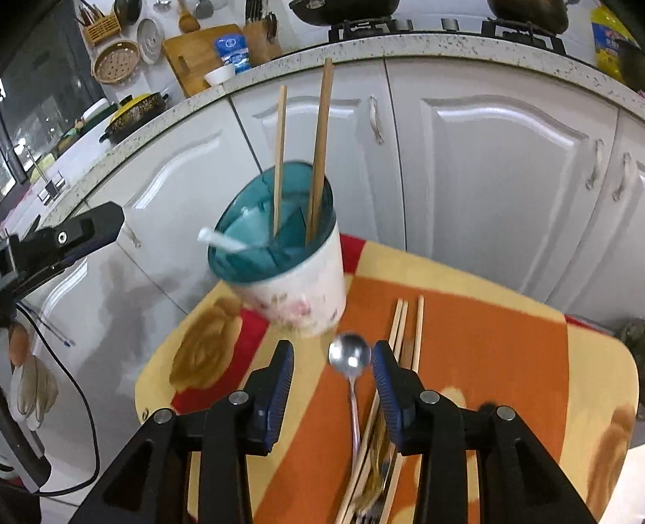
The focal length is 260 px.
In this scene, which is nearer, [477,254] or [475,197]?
[475,197]

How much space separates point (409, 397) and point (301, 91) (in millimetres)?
603

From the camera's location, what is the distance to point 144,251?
521mm

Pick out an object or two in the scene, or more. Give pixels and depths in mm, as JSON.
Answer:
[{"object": "white flowered utensil cup", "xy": [301, 291], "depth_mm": 200}, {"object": "small cloth-covered table", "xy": [495, 329], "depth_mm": 211}, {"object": "metal spoon", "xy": [350, 357], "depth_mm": 220}, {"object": "fork", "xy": [375, 489], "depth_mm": 141}, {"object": "white spoon", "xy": [221, 241], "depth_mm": 218}]

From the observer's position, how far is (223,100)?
578 mm

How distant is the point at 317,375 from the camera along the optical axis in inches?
9.24

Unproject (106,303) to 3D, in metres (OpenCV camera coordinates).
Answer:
(-0.513, 0.085, 0.451)

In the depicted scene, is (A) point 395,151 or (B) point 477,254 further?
(B) point 477,254

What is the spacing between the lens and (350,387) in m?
0.217

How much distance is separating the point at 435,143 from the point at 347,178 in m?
0.251

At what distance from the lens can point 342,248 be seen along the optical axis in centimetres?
34.8

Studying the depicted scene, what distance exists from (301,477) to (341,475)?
0.036 metres

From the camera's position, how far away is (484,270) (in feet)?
1.932

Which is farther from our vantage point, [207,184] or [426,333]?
[207,184]

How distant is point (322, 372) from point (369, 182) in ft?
1.607

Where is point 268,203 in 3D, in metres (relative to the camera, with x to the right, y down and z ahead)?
(-0.056, -0.060, 0.260)

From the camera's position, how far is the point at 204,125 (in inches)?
22.22

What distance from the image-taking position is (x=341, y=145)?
1.843 ft
